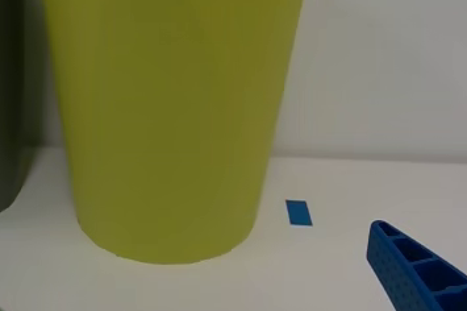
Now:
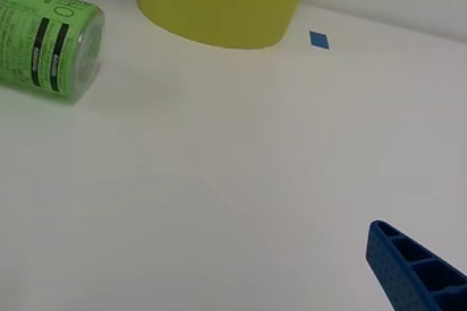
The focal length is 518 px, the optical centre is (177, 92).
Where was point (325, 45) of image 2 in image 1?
[306, 220]
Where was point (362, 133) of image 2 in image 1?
out of view
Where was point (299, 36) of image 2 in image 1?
[274, 212]
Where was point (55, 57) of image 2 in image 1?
out of view
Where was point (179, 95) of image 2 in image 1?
out of view
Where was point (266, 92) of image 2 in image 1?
out of view
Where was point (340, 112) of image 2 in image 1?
out of view
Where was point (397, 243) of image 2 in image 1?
on the gripper
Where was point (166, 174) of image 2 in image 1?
out of view
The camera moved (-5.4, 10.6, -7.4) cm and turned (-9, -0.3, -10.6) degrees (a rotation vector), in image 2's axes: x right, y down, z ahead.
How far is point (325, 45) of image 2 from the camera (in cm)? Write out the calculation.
In image 1: (306, 220)
Lens distortion: small
With the camera's turn undone = (306, 220) rotated by (9, 0.3, 10.6) degrees = (287, 158)
Disparity in y = 158 - 45 = 113 px
Pixels from centre = 158 - 92 = 66 px
Depth = (focal length * move down - pixels from centre * move ahead) / disparity = (518 * 10.6 - 66 * (-7.4)) / 113 = (5490.8 - (-488.4)) / 113 = 5979.2 / 113 = 52.9 cm
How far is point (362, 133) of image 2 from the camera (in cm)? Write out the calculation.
In image 1: out of view, so can't triangulate
Estimated depth ~ 39.6 cm
